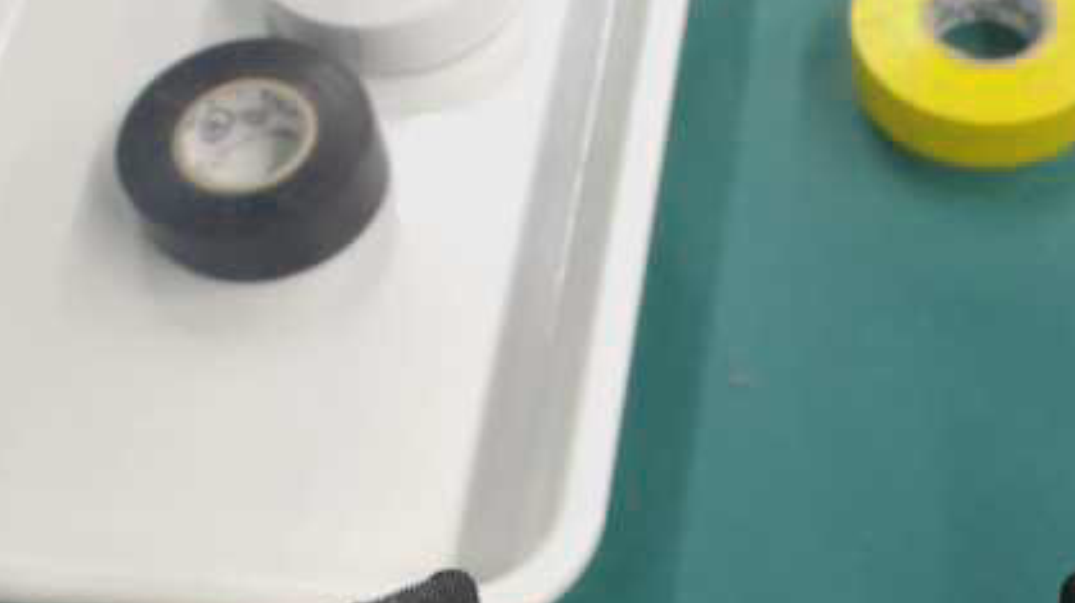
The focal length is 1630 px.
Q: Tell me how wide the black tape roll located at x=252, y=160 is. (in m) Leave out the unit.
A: 0.065
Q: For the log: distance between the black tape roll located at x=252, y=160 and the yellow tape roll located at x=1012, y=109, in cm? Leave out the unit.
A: 20.2
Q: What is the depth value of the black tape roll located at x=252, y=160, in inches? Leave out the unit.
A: 17.1
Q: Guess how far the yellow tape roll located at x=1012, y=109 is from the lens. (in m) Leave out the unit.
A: 0.430
